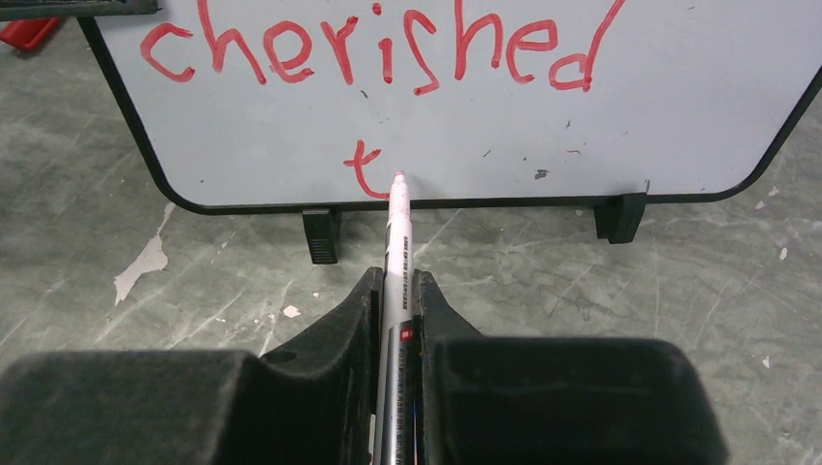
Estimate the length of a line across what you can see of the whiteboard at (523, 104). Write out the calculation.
True size ≈ 27.0 cm
Endpoints: (133, 104), (797, 104)
Apparent size = 797 - 133 = 664 px
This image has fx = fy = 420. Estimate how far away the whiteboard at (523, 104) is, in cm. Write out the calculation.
Depth = focal length · true size / apparent size = 420 · 27.0 / 664 = 17.1 cm
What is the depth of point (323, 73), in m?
0.162
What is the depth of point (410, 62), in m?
0.159
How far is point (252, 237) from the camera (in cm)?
22.6
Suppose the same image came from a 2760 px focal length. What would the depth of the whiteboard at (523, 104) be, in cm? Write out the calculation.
Depth = focal length · true size / apparent size = 2760 · 27.0 / 664 = 112.2 cm
